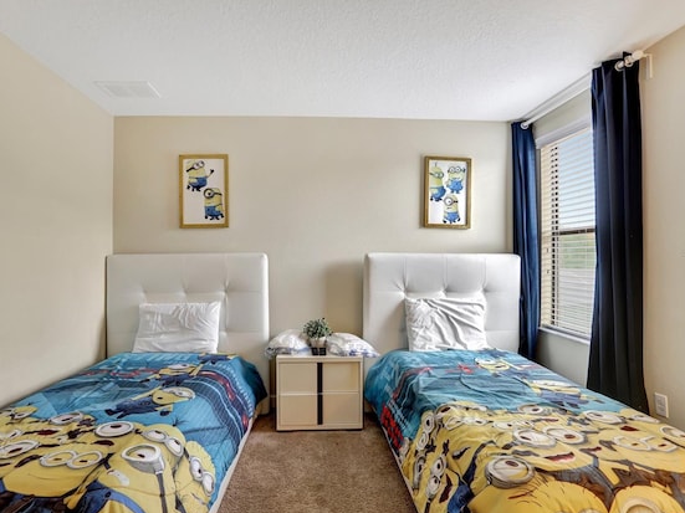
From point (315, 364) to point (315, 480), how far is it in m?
0.70

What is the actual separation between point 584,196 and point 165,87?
2973 mm

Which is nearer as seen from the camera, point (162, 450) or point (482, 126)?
point (162, 450)

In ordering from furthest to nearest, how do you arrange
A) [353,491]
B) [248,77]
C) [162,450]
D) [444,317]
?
[444,317], [248,77], [353,491], [162,450]

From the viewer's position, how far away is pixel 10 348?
5.99 ft

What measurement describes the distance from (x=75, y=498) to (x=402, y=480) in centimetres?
158

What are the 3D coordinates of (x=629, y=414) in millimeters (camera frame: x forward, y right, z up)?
(1643, 1278, -704)

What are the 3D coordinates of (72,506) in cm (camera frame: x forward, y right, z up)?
(100, -78, -72)

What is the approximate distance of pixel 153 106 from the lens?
2637 millimetres

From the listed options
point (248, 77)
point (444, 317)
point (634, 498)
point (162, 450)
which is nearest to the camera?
point (634, 498)

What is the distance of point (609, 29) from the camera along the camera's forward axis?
6.09 ft

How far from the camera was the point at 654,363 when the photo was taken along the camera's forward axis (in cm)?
197

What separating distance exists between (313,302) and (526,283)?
1723 mm

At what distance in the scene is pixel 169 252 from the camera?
9.33 feet

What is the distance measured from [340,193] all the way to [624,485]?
2371mm

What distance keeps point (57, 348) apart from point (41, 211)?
856 millimetres

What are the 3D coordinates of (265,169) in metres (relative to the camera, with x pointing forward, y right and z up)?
(2.90, -0.64, 0.72)

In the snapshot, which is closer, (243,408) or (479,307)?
(243,408)

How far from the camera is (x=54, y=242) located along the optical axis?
2147mm

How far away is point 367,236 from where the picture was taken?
2.97 meters

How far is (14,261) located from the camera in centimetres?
185

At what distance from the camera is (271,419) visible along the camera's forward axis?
8.79 feet

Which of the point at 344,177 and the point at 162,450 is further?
the point at 344,177
